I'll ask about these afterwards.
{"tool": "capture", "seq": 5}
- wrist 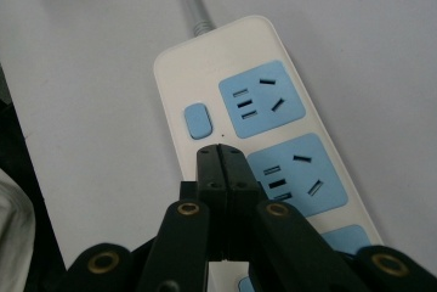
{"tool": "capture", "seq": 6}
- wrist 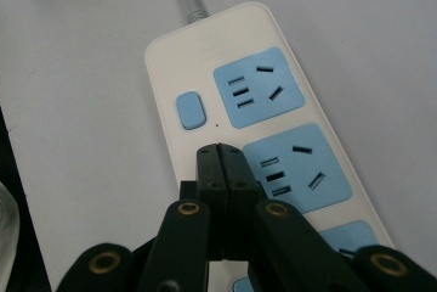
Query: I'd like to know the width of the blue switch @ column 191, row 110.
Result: 0.012 m
